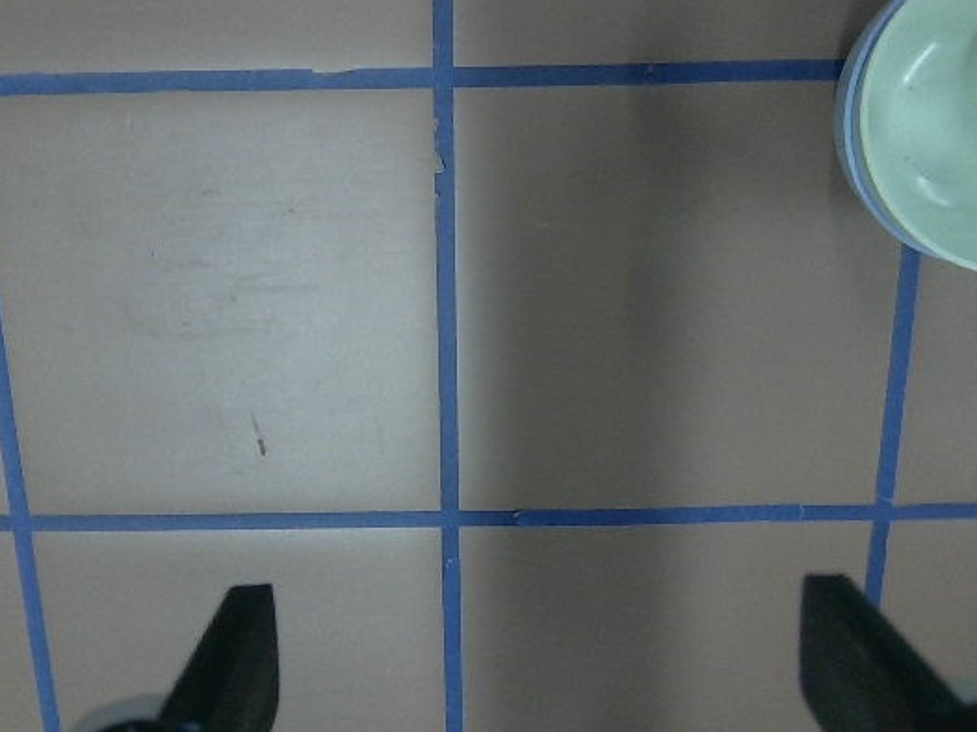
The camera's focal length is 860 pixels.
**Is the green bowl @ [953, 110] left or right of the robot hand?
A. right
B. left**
A

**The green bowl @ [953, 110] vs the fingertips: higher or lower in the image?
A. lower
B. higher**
B

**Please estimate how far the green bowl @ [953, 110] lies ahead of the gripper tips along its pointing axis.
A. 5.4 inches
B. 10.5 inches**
B

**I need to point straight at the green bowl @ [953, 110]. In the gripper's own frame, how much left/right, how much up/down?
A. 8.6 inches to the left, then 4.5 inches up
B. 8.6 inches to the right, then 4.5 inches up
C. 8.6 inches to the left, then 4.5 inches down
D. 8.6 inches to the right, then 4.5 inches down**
B

